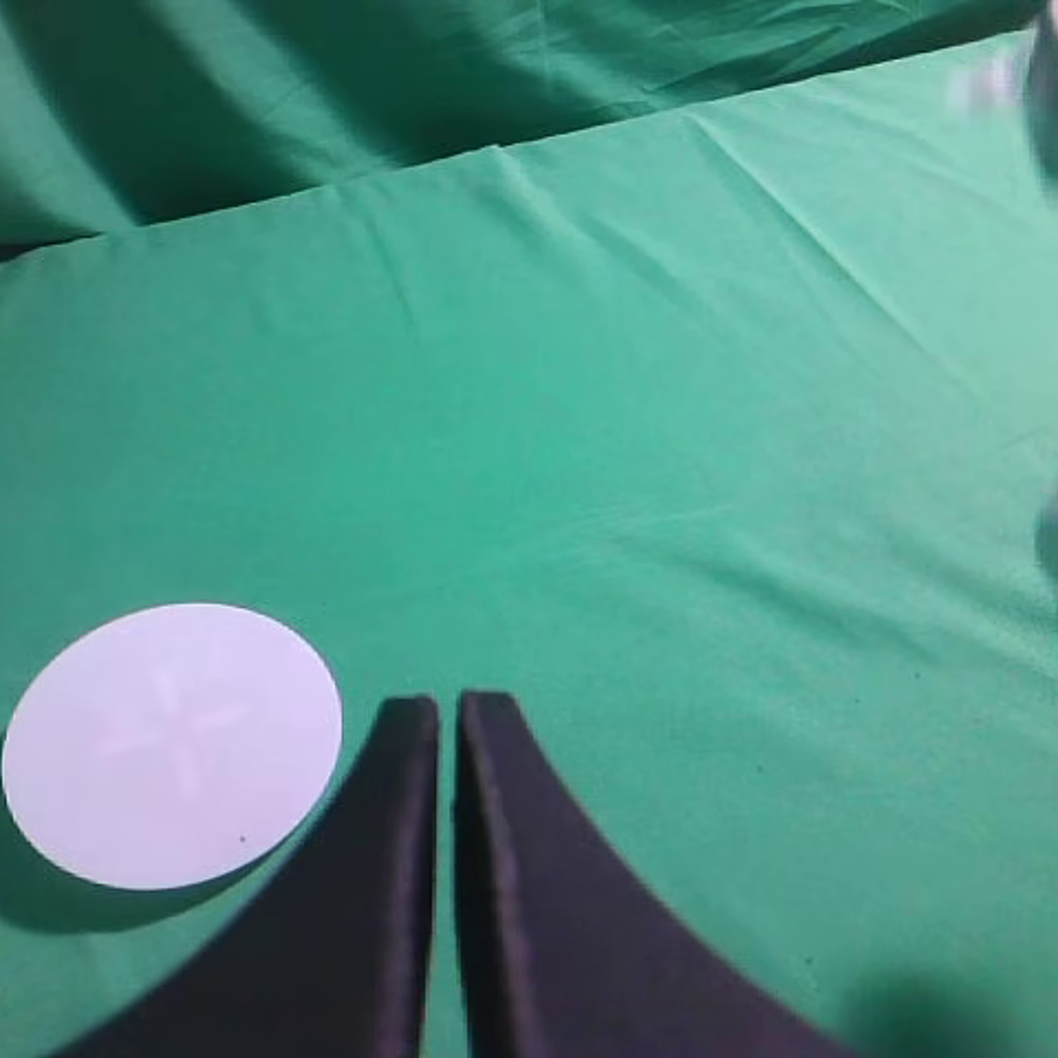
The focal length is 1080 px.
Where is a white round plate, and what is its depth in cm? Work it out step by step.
Position in the image: (170, 748)
Endpoints: (16, 823), (328, 667)
Size in the image = sqrt((328 - 16)^2 + (823 - 667)^2) = 349 px
Physical size ≈ 11.7 cm
Depth = focal length * physical size / size in the image = 1080 * 11.7 / 349 = 36.2 cm
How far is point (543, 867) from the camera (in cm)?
8.2
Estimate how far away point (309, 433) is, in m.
0.521
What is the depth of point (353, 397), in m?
0.537
